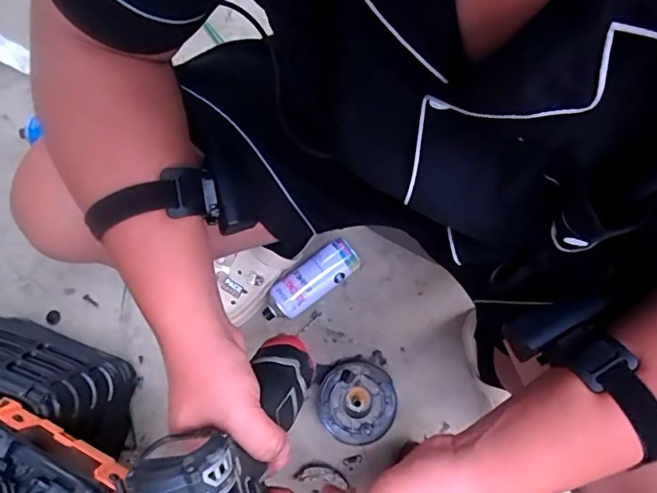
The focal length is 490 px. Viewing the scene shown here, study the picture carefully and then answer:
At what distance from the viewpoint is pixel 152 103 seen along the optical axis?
1.168 feet

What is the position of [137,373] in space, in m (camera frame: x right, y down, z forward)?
(-0.338, 0.224, 0.875)

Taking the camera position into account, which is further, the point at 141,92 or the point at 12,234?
the point at 12,234

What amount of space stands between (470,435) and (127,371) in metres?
0.654

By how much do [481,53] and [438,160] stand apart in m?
0.091

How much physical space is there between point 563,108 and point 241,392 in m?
0.257

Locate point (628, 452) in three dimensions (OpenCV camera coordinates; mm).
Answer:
(190, 130, 312)

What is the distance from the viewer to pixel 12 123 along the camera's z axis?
1.085 m

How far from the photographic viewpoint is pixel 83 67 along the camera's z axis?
0.337 m

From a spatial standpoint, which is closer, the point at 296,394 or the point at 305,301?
the point at 296,394

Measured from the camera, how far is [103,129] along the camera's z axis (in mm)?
340

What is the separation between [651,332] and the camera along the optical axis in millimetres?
323

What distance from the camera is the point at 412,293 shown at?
0.894 metres

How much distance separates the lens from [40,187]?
40.7 centimetres

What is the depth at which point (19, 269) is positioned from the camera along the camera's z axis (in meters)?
0.954

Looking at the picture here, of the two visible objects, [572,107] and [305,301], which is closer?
[572,107]

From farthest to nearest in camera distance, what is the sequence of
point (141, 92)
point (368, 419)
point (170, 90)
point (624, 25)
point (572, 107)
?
point (368, 419)
point (170, 90)
point (141, 92)
point (572, 107)
point (624, 25)

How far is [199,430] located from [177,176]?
0.175m

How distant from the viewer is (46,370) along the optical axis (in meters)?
0.694

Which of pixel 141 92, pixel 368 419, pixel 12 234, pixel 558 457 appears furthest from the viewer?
pixel 12 234

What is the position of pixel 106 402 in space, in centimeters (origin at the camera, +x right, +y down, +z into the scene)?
(-34.1, 24.0, 76.0)

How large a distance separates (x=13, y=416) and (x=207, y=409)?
432mm

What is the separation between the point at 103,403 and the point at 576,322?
2.223 ft
